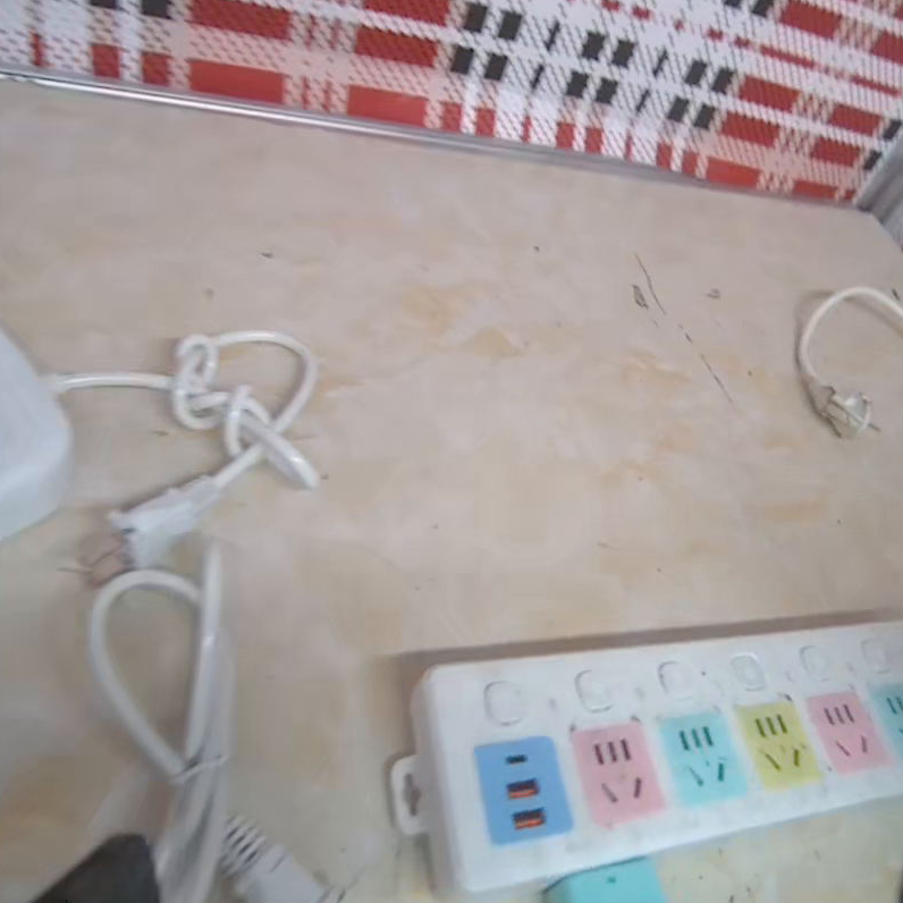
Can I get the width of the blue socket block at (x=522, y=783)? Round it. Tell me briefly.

Maybe 3 centimetres.

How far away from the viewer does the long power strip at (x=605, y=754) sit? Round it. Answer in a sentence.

I'd say 31 centimetres.

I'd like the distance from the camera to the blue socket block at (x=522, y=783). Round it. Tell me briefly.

29 centimetres or so.

